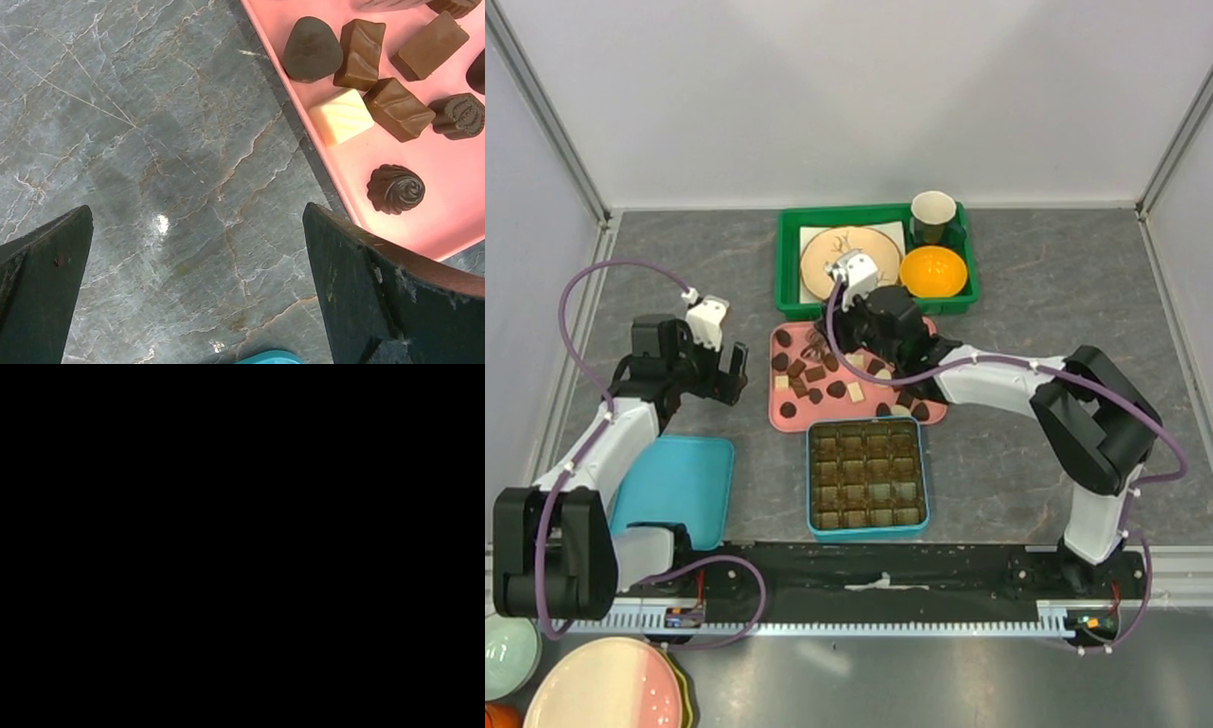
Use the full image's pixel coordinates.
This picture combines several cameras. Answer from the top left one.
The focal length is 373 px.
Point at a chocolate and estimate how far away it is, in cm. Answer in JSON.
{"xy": [397, 109], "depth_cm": 20.0}
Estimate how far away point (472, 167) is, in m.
0.215
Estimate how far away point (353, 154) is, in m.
0.215
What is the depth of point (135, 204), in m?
0.219
